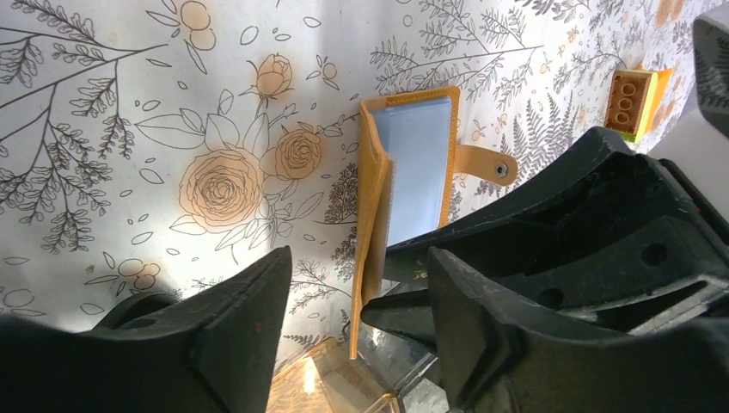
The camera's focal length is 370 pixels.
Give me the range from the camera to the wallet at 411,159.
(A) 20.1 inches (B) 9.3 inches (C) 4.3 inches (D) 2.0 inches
(B)
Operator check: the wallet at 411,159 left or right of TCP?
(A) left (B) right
(B)
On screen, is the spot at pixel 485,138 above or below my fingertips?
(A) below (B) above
(B)
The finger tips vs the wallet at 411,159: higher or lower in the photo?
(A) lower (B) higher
(A)
